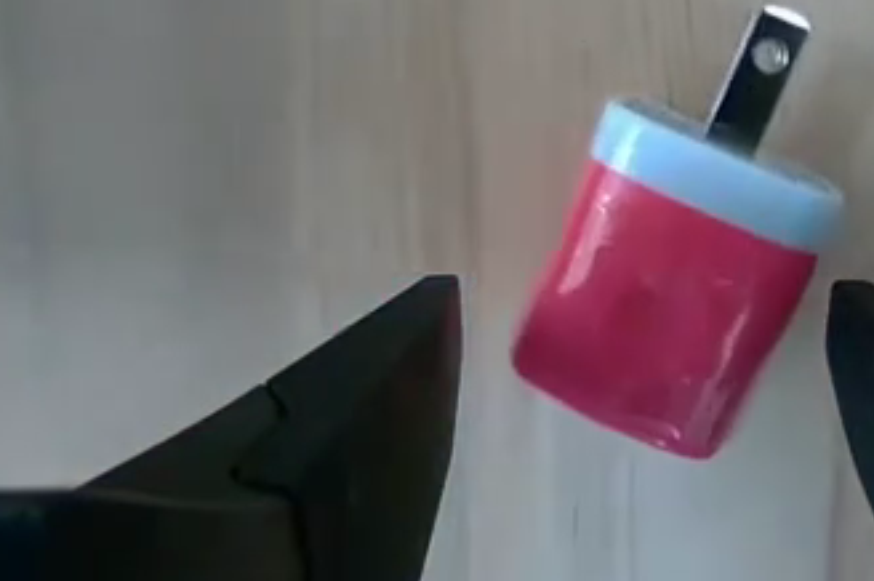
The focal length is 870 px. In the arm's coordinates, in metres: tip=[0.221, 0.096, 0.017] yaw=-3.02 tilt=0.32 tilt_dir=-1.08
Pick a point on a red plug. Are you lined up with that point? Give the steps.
Red plug: pixel (662, 307)
Spot straight below the gripper: (647, 332)
Offset right in the picture: about 0.002 m
Offset up in the picture: about 0.006 m
Picture right, in the arm's axes = (cos(yaw), sin(yaw)) = (cos(-3.02), sin(-3.02)) = (-0.993, -0.121)
Picture up, in the arm's axes = (-sin(yaw), cos(yaw)) = (0.121, -0.993)
Move = offset right * picture right + offset up * picture up = 0.002 * (-0.993, -0.121) + 0.006 * (0.121, -0.993) = (-0.001, -0.006) m
Target = tip + move = (0.221, 0.096) + (-0.001, -0.006) = (0.220, 0.090) m
Distance to move = sqrt((-0.001)^2 + (-0.006)^2) = 0.006 m
Lined up (within 0.02 m)? 0.006 < 0.02, so yes
